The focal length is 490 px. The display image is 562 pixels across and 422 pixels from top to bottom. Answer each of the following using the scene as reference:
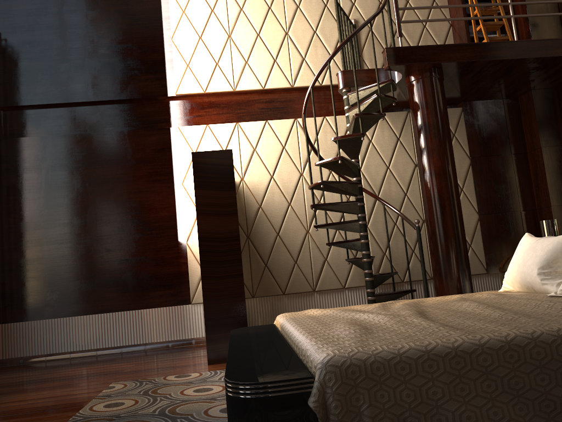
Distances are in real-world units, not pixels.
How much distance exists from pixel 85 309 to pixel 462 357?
4.11 m

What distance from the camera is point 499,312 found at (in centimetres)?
166

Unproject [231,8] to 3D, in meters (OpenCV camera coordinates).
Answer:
(-0.52, -2.12, 5.10)

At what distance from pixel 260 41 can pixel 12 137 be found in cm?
268

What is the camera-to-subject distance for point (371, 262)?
4.45 metres

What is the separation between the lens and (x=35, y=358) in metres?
4.45

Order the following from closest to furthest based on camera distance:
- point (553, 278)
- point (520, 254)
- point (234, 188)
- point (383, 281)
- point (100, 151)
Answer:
point (553, 278) < point (520, 254) < point (234, 188) < point (383, 281) < point (100, 151)

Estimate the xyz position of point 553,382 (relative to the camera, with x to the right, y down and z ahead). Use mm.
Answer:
(719, 451, 1284)

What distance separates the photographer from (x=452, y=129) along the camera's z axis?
5142 mm

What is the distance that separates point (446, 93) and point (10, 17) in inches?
176

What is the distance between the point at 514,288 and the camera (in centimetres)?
242

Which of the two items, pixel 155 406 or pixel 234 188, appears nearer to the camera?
pixel 155 406

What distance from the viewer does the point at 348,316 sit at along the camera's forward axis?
6.91 feet

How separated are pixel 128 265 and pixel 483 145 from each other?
3.84 metres

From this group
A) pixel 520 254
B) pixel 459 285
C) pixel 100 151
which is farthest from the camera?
pixel 100 151

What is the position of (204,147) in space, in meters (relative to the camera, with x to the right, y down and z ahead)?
(-0.77, -0.64, 4.88)

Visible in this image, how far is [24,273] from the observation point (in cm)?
461

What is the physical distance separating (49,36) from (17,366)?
3.20 meters

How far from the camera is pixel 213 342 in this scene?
3472 millimetres

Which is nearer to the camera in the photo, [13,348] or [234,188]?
[234,188]

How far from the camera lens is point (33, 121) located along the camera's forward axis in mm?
4871

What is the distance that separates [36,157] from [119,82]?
110 cm

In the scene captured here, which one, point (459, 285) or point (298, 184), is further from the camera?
point (298, 184)
